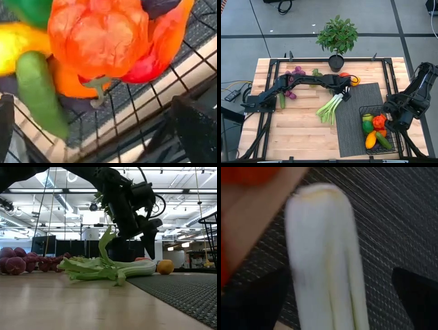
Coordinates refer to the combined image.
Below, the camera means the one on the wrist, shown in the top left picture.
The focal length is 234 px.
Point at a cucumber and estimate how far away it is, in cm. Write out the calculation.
Pixel: (40, 95)
Endpoints: (24, 103), (55, 93)
Span in pixels = √((55 − 24)² + (103 − 93)²) = 33 px
Physical span ≈ 3.3 cm
Distance from the camera = focal length × physical span ÷ span in pixels = 234 × 3.3 ÷ 33 = 23.4 cm
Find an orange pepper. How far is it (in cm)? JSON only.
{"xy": [97, 19], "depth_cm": 16.1}
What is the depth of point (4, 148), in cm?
9.3
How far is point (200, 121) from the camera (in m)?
0.086
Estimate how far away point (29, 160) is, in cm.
34.7
